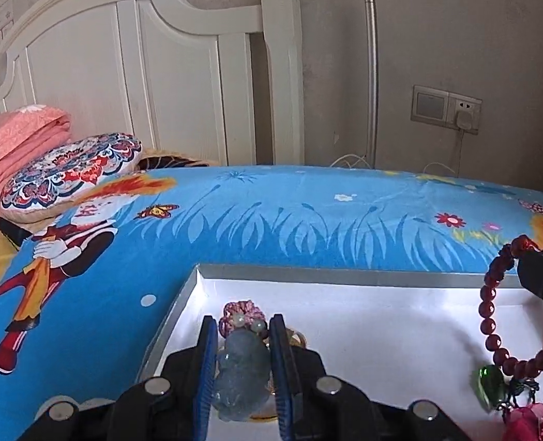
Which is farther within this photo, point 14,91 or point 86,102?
point 14,91

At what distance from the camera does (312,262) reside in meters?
0.263

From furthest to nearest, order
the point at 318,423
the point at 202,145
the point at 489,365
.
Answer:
the point at 202,145 > the point at 489,365 > the point at 318,423

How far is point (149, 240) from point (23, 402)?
0.626 ft

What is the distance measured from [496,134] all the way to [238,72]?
0.646 meters

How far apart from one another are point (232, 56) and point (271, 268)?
65.7cm

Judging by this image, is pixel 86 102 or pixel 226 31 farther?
pixel 86 102

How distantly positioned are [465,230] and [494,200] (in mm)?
124

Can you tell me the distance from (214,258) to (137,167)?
1.691 feet

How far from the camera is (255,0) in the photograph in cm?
64.9

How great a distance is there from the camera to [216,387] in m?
0.102

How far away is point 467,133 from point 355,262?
0.608m

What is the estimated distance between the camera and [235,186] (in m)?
0.379

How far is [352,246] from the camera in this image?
0.282 meters

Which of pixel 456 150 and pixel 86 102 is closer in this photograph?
pixel 456 150

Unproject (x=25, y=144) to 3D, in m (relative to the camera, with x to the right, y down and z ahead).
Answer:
(-0.777, -0.267, 0.781)

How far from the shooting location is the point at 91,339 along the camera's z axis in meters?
0.191

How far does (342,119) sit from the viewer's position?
0.739m

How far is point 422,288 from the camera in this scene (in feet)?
0.662

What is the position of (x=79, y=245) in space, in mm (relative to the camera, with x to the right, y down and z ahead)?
(-199, 23, 289)

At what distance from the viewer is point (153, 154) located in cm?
83.8

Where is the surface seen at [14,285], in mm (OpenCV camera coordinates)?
(-254, 59, 236)

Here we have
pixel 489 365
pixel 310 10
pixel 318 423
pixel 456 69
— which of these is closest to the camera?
pixel 318 423
